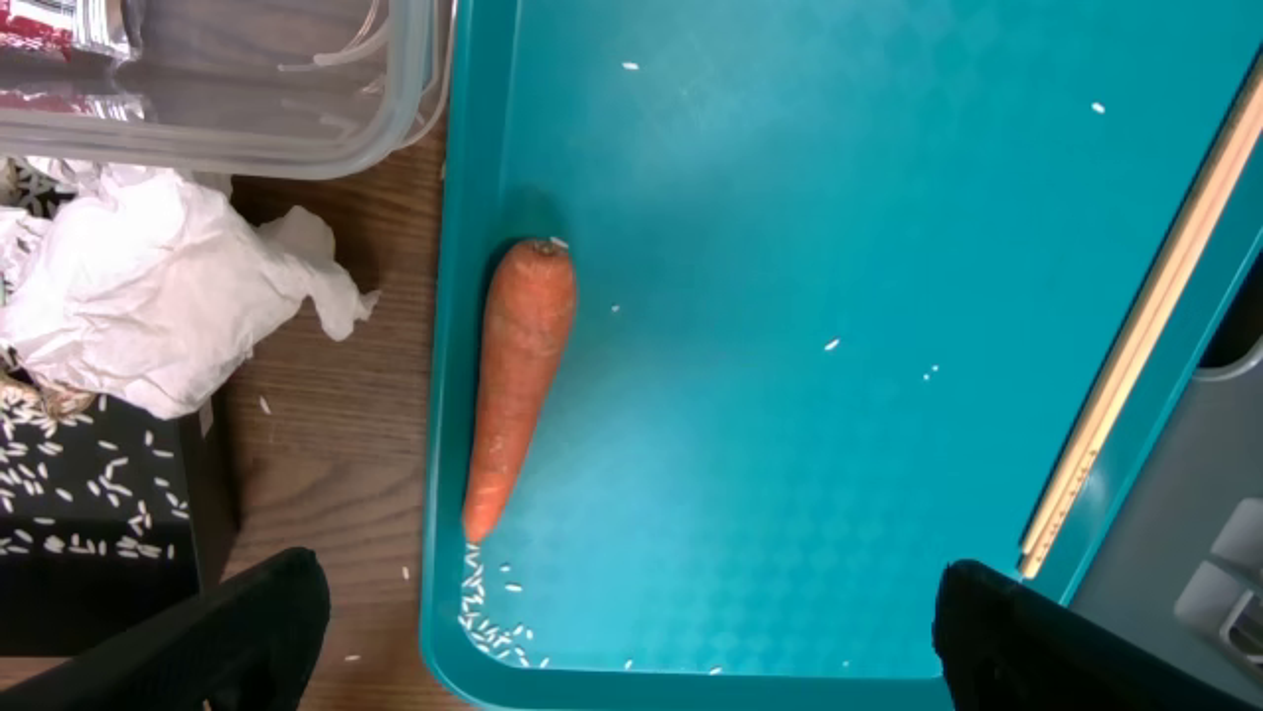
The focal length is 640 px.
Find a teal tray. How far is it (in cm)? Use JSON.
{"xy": [857, 186], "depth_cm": 23.1}
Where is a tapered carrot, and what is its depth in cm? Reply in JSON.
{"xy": [533, 297], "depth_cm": 20.7}
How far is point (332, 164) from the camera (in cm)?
11.8
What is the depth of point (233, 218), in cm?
16.0
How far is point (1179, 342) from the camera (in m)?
0.262
